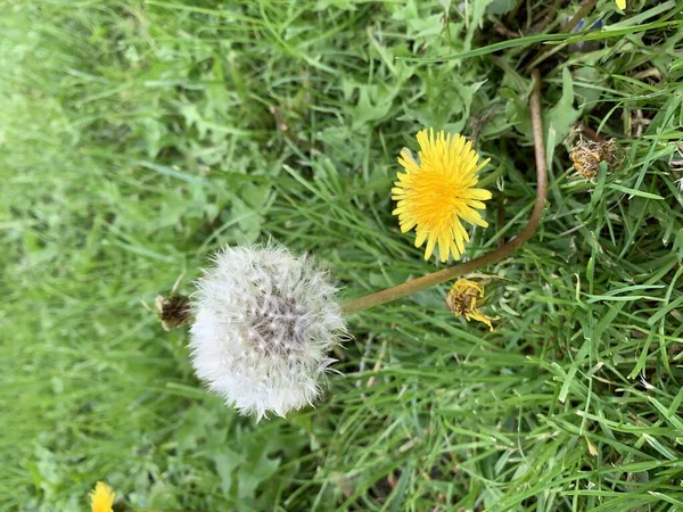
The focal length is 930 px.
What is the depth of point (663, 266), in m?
0.291
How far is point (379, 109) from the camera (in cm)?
33.8
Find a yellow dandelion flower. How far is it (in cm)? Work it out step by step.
Position in the image: (439, 192)
Opposite edges: (441, 131), (441, 259)
Size in the image = 259 − 131 = 128 px
Real size ≈ 3.7 cm
Depth = focal length × real size / size in the image = 930 × 3.7 / 128 = 26.9 cm
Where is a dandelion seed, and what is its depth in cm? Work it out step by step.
Position in the image: (265, 329)
Opposite edges: (261, 247), (268, 411)
Size in the image = √((268 − 261)² + (411 − 247)²) = 164 px
Real size ≈ 4.7 cm
Depth = focal length × real size / size in the image = 930 × 4.7 / 164 = 26.7 cm
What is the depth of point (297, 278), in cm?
27.1
